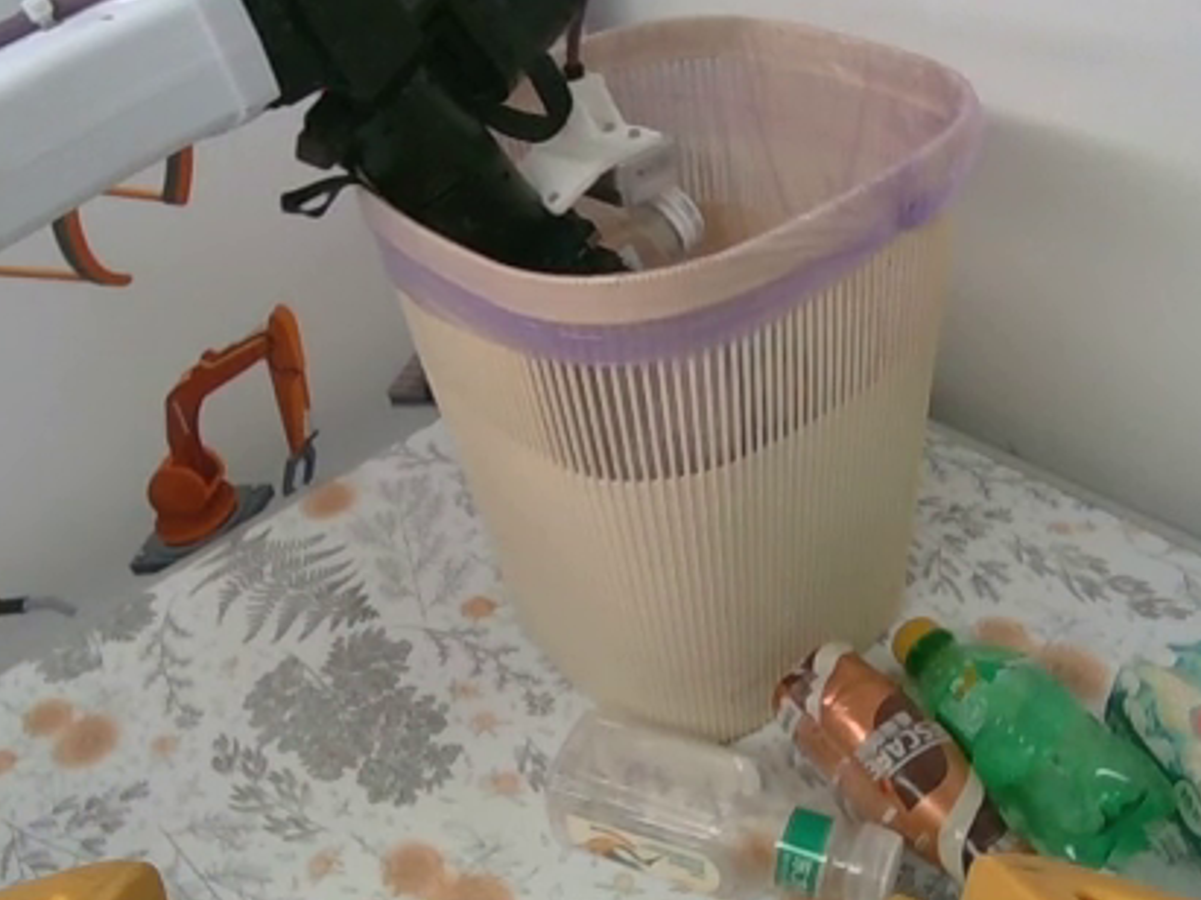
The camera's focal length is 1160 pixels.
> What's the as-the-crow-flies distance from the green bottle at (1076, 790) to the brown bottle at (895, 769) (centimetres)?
Roughly 7.8 centimetres.
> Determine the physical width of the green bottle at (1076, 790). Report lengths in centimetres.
Best guess: 6.1 centimetres.
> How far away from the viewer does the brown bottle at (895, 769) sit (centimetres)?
Depth: 52.8 centimetres.
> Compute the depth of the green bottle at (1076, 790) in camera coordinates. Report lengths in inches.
It's about 19.9 inches away.
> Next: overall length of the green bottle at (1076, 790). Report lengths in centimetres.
About 16.0 centimetres, I think.
